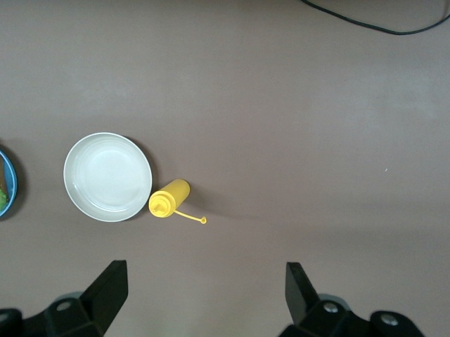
Q: The yellow squeeze bottle: nearer than 10 cm to the end effector's fingertips? Write 1 for yes and 0 for no.
A: 0
